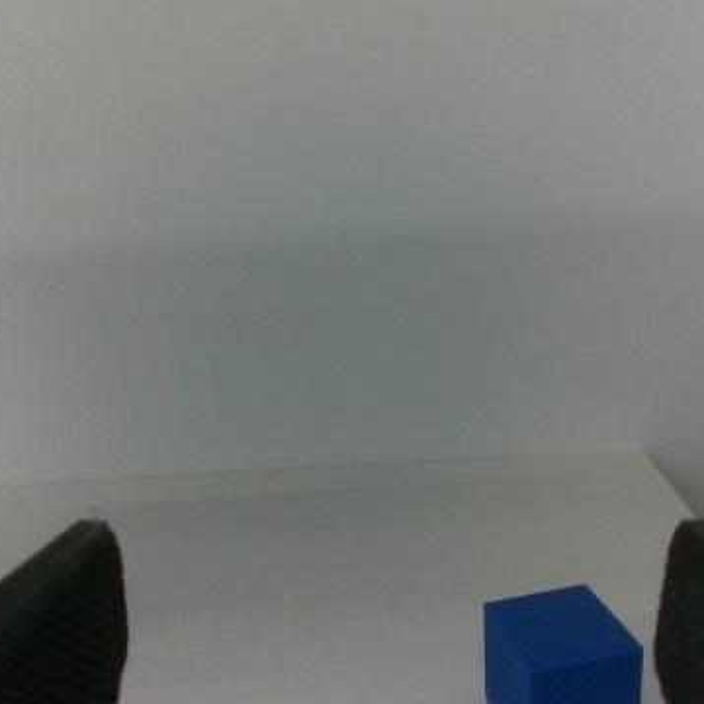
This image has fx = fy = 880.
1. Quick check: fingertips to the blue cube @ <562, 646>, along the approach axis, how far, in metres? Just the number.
0.18
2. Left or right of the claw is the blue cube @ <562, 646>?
right
